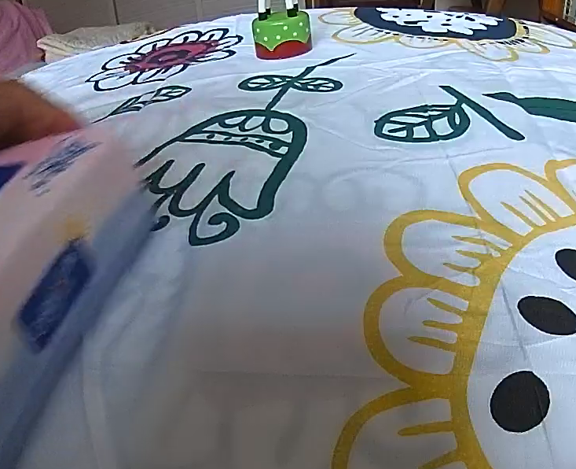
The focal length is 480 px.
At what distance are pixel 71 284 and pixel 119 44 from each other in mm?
488

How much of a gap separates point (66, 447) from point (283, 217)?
0.115 meters

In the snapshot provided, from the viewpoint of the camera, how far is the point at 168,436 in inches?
4.81

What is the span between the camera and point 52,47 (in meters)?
2.075

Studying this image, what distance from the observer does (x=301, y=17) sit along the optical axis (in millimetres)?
358

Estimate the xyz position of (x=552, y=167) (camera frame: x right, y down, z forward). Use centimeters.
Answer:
(12.2, -3.8, 20.5)

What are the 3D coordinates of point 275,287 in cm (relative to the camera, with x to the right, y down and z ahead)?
(-0.4, 1.8, 16.1)

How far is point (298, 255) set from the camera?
0.566ft

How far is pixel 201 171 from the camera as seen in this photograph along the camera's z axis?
0.762 feet

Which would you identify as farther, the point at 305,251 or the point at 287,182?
the point at 287,182

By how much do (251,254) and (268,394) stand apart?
0.201ft

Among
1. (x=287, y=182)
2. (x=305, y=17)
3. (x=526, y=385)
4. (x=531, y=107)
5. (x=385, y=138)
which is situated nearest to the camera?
(x=526, y=385)

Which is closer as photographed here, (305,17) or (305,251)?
(305,251)

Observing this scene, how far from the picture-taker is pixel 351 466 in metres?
0.108

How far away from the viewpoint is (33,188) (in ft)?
0.463

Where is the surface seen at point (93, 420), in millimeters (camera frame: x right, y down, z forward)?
(-60, 51, 130)

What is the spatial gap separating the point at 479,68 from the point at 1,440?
0.346 m

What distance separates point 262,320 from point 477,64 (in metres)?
0.274

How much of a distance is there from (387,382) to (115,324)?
9.5 centimetres

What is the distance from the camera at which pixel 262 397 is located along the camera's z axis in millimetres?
128

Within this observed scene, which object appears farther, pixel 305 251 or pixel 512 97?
pixel 512 97

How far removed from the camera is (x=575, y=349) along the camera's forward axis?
124mm

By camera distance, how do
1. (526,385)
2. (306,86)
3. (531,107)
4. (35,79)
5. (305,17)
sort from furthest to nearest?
(35,79) → (305,17) → (306,86) → (531,107) → (526,385)
